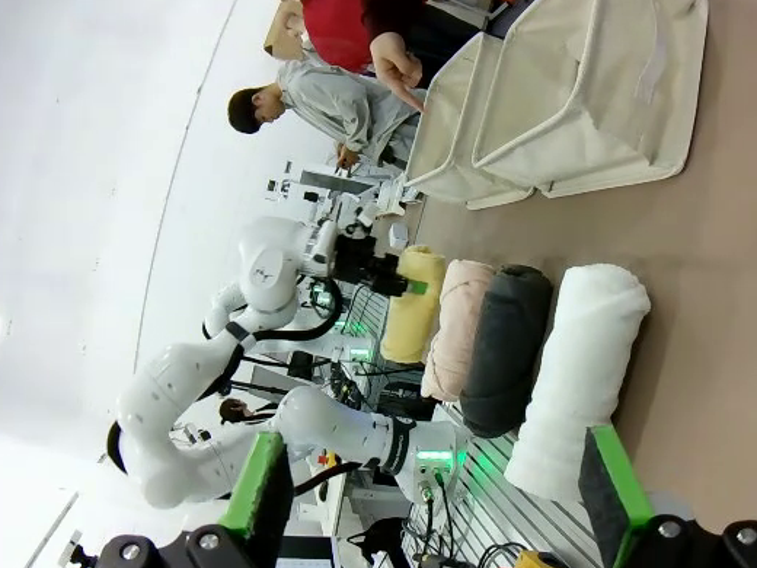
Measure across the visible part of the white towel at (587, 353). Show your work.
Actual span ≈ 21.1 cm
Edges: (545, 498), (614, 265)
Apparent span = √((614 - 545)² + (498 - 265)²) = 243 px
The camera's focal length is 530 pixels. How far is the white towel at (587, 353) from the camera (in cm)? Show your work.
Distance = focal length × actual span / apparent span = 530 × 21.1 / 243 = 46.0 cm
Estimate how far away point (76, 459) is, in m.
3.663
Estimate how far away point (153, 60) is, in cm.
418.9
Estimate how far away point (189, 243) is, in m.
4.697
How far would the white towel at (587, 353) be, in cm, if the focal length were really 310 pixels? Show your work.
Distance = focal length × actual span / apparent span = 310 × 21.1 / 243 = 26.9 cm
